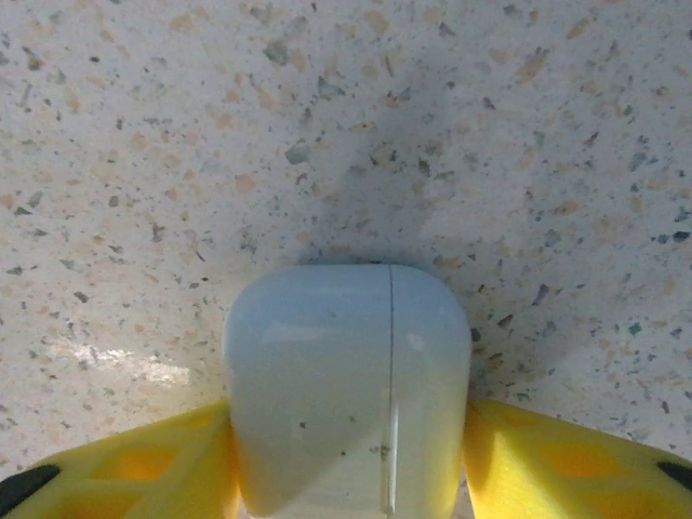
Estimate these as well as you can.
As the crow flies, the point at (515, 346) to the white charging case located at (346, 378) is 40 millimetres.
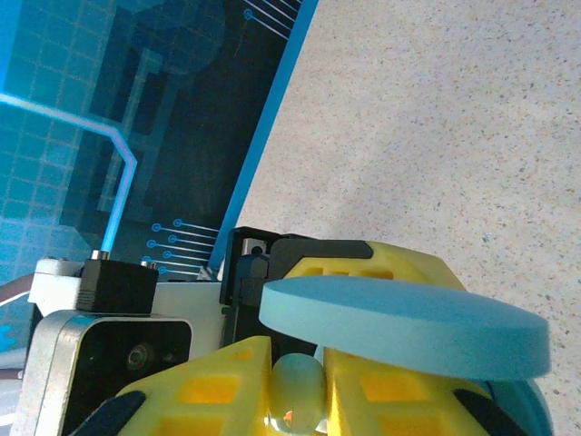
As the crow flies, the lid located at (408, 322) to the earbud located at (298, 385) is 39 millimetres.
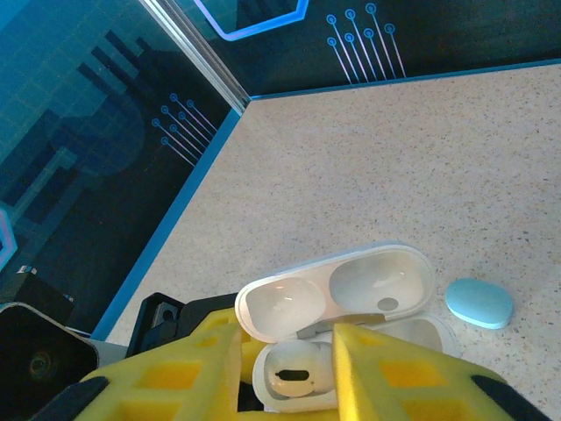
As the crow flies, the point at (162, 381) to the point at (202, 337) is 13 millimetres.
